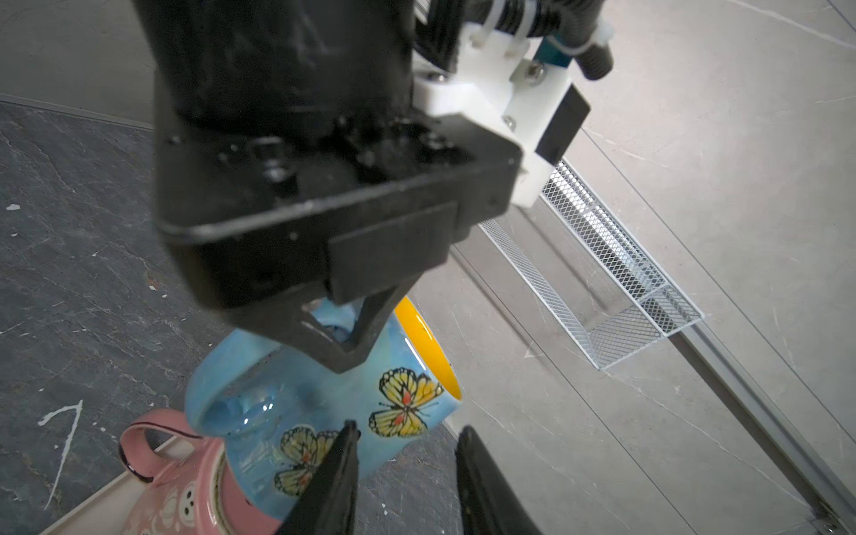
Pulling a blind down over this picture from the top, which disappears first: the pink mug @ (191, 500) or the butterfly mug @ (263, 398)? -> The butterfly mug.
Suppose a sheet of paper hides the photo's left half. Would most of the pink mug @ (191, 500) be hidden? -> Yes.
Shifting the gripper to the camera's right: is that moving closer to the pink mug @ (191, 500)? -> No.
